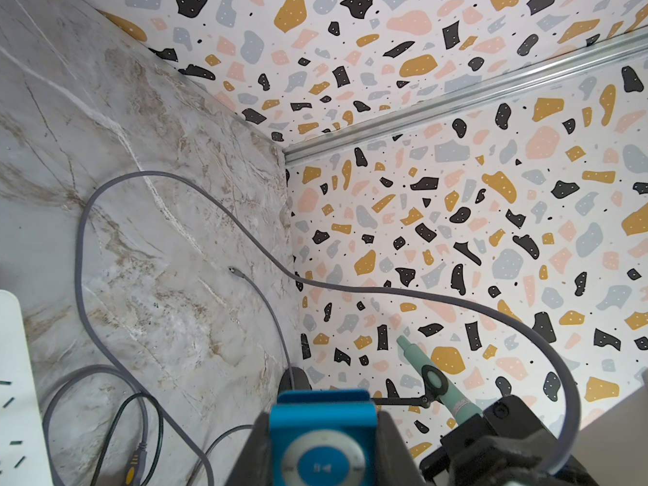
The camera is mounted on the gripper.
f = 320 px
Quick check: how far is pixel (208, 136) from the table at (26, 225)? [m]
0.296
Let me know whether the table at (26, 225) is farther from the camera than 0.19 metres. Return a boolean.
True
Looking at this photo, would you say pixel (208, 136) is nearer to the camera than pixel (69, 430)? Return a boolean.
False
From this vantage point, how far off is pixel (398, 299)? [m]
0.721
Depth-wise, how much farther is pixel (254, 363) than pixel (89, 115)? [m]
0.204
